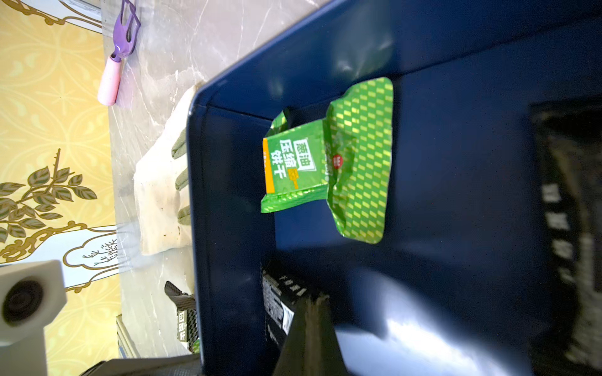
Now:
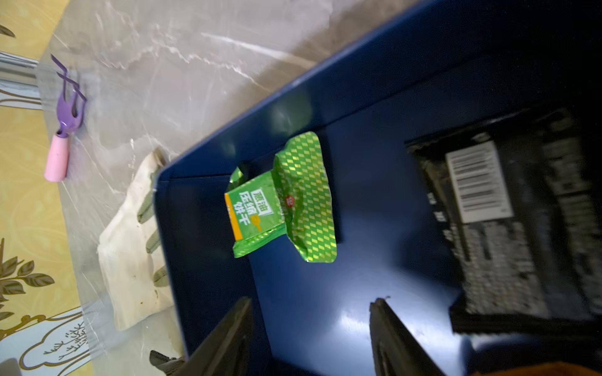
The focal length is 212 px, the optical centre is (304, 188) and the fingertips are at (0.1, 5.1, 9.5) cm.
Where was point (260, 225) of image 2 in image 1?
[297, 181]
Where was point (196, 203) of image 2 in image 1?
[231, 144]
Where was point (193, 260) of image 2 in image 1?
[218, 206]
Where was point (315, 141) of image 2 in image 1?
[387, 91]
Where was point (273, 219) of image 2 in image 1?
[315, 178]
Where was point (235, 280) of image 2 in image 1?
[257, 236]
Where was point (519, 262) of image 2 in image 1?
out of view
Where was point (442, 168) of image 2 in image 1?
[593, 151]
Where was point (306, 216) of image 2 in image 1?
[352, 183]
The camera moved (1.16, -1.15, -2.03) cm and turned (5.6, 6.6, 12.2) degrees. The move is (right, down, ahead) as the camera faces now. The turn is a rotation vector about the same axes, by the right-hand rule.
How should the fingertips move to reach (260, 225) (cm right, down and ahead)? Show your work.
In image 1: (297, 181)
Lens distortion: small, but non-square pixels can throw off triangulation
Depth ~ 12.7 cm
Right of the camera = (x - centre x) * depth / focal length = (260 - 304) * 12.7 / 212 = -2.6 cm
Down from the camera = (y - centre y) * depth / focal length = (225 - 188) * 12.7 / 212 = 2.2 cm
From the fingertips = (right, down, depth) - fingertips = (-2.6, 2.2, 12.7) - (0.1, 5.1, 9.5) = (-2.7, -2.9, 3.2) cm
Is that point where the fingertips would close? no
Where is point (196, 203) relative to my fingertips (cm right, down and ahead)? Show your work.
In image 1: (231, 144)
Lens distortion: small, but non-square pixels can throw off triangulation
Depth ~ 13.8 cm
Right of the camera = (x - centre x) * depth / focal length = (196 - 304) * 13.8 / 212 = -7.0 cm
Down from the camera = (y - centre y) * depth / focal length = (203 - 188) * 13.8 / 212 = 1.0 cm
From the fingertips = (right, down, depth) - fingertips = (-7.0, 1.0, 13.8) - (0.1, 5.1, 9.5) = (-7.1, -4.1, 4.3) cm
Is that point where the fingertips would close? no
